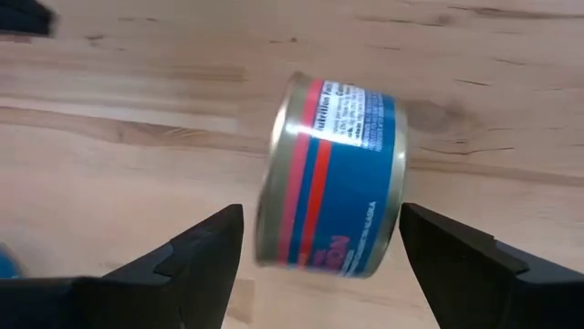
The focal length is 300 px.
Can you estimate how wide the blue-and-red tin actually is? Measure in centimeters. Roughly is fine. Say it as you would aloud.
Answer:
Four centimetres
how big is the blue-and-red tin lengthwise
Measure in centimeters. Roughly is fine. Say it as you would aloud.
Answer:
Seven centimetres
